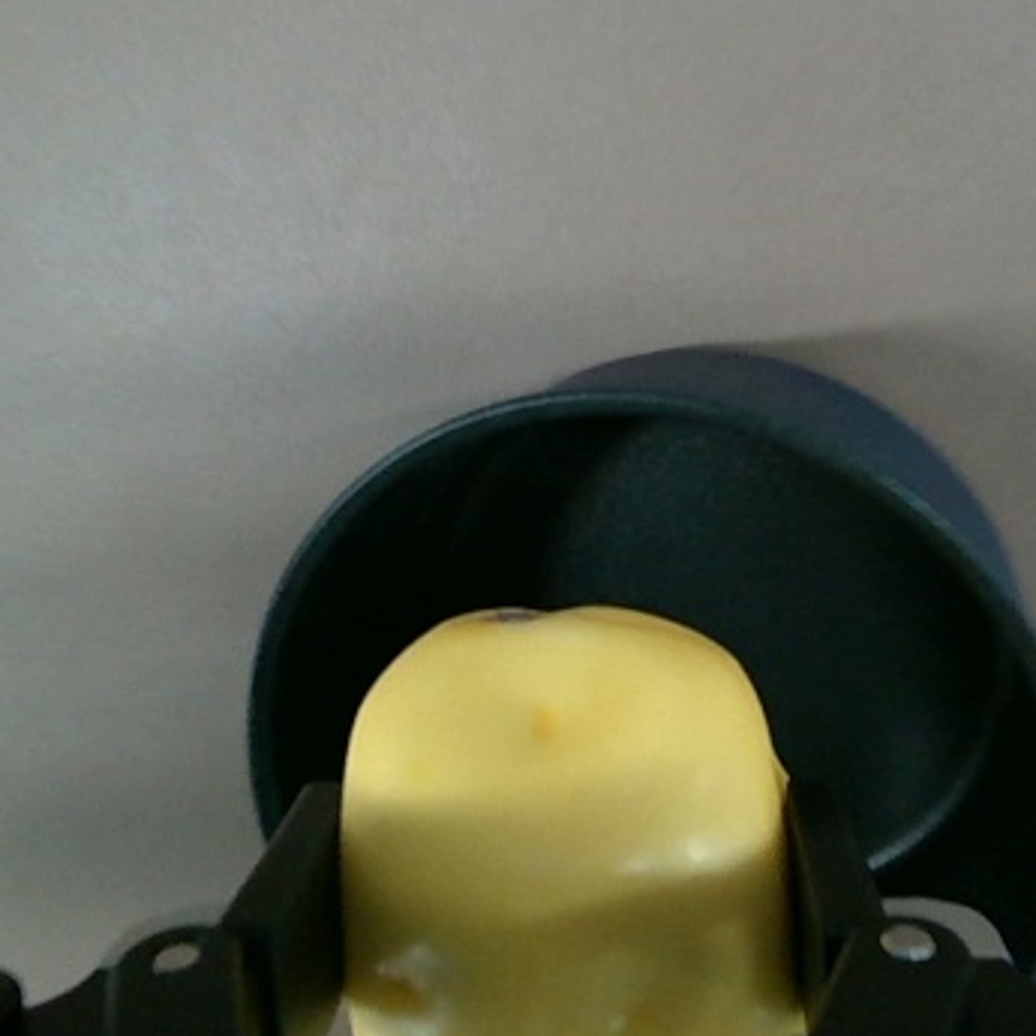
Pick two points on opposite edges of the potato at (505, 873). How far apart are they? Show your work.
Physical size ~ 5.4 cm
Opposite edges: (344, 880), (785, 862)
Size in the image = sqrt((785 - 344)**2 + (880 - 862)**2) = 441 px
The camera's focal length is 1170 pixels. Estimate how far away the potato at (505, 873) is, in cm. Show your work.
Depth = focal length * physical size / size in the image = 1170 * 5.4 / 441 = 14.3 cm
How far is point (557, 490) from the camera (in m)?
0.31
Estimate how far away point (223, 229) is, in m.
0.32
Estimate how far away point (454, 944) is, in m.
0.13
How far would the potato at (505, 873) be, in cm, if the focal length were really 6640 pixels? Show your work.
Depth = focal length * physical size / size in the image = 6640 * 5.4 / 441 = 81.3 cm
